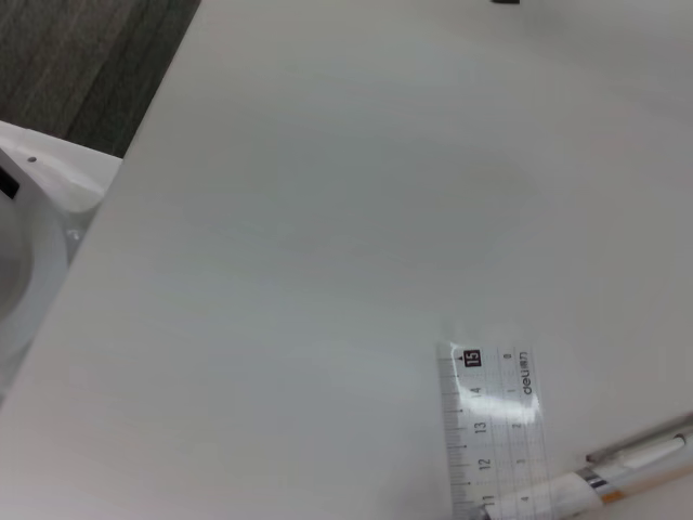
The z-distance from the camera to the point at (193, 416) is 20.2 cm.
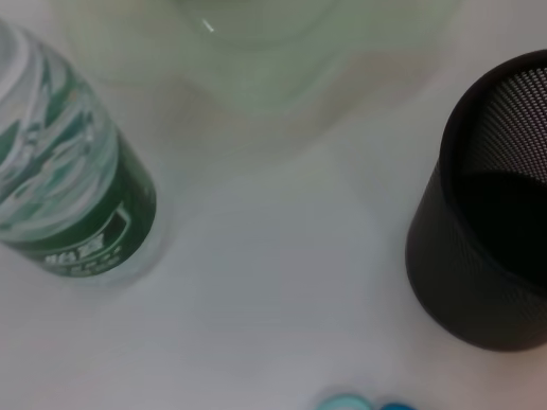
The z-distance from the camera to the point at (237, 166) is 31.0 cm.
